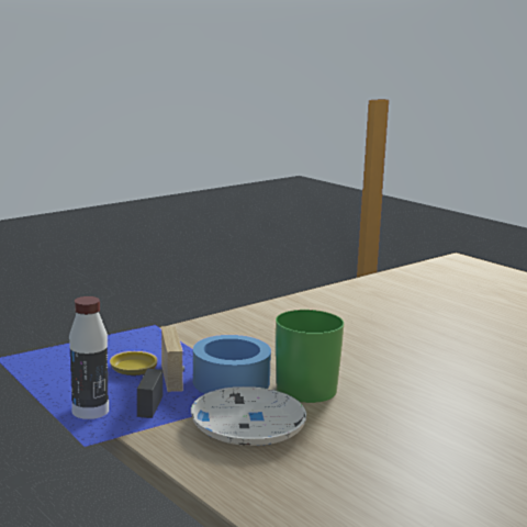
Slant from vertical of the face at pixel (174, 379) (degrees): 0
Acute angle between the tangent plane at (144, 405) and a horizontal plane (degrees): 90
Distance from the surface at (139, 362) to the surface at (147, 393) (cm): 17
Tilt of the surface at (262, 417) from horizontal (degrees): 0
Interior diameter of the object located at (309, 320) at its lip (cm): 9
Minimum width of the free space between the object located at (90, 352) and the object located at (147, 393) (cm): 4
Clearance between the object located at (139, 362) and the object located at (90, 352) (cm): 8
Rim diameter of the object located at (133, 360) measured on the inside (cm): 6
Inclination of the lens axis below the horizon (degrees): 17
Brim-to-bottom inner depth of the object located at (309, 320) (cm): 10
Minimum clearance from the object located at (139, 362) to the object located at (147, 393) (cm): 6
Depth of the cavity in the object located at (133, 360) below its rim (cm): 1
